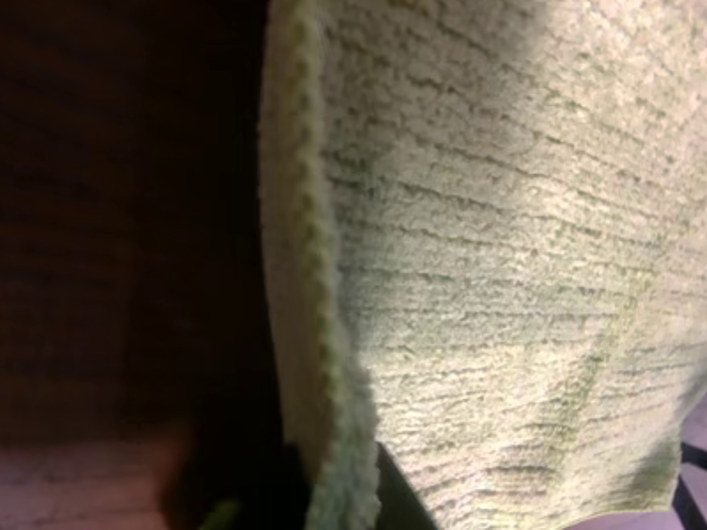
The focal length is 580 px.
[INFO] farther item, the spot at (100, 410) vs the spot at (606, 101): The spot at (606, 101)
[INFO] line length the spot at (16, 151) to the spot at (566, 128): 96 millimeters
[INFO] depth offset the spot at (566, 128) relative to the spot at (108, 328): 38 millimeters
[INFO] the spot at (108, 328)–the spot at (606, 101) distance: 103 millimeters
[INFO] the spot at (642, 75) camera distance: 122 millimeters
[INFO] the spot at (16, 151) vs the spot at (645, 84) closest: The spot at (16, 151)
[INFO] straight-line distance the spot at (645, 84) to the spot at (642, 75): 4 millimeters
